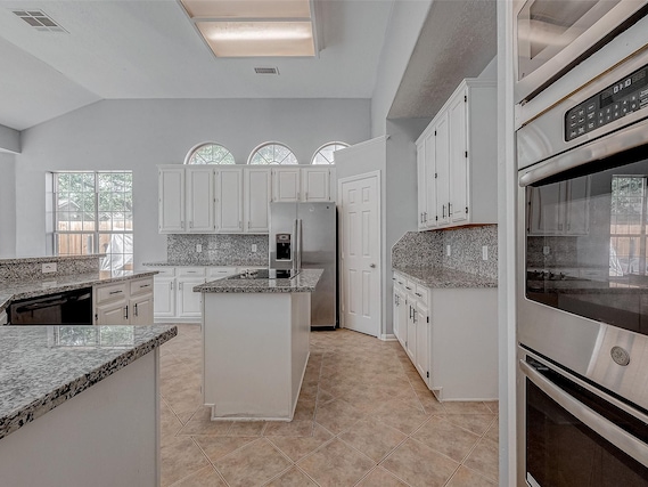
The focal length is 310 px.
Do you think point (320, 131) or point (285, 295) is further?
point (320, 131)

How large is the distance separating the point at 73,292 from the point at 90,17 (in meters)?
3.18

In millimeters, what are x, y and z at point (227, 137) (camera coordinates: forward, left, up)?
(5487, 1656, 1825)

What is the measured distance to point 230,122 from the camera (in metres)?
5.48

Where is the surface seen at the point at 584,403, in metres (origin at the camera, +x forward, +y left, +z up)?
(0.68, -0.58, -0.35)

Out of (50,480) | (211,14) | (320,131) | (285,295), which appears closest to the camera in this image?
(50,480)

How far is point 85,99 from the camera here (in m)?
5.51

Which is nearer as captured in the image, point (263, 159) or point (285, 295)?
point (285, 295)

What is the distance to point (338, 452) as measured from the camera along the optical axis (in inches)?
73.4

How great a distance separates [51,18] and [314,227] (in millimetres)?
3840

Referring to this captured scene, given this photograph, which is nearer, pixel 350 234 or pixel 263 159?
pixel 350 234

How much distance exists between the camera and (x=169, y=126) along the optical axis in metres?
5.54

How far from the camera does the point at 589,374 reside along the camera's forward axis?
65 centimetres

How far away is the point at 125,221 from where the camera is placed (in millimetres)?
5717

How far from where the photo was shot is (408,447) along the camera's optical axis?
1.89 meters

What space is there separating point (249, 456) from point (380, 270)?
8.57 ft

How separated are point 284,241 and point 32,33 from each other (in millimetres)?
3927

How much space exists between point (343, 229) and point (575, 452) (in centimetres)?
395

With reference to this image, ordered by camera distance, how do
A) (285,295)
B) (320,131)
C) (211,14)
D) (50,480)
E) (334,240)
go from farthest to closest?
(320,131) → (334,240) → (211,14) → (285,295) → (50,480)

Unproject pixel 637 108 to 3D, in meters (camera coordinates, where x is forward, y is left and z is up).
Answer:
(0.55, -0.57, 0.24)

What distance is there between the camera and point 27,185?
5753 mm

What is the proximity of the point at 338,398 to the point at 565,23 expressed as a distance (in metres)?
2.51

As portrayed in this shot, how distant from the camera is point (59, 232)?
5836mm
